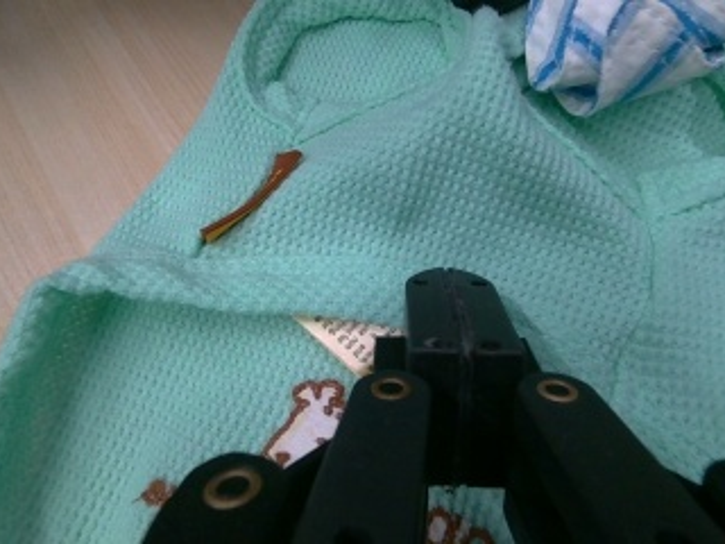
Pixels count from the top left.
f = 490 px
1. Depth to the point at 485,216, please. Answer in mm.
approx. 99 mm
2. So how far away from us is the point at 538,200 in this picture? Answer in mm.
approx. 98 mm
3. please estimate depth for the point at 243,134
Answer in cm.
approx. 13.5 cm
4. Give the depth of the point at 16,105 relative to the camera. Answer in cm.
approx. 16.9 cm
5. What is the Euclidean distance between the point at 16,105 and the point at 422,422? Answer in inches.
approx. 7.0 in
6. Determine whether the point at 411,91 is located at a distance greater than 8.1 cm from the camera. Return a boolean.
true
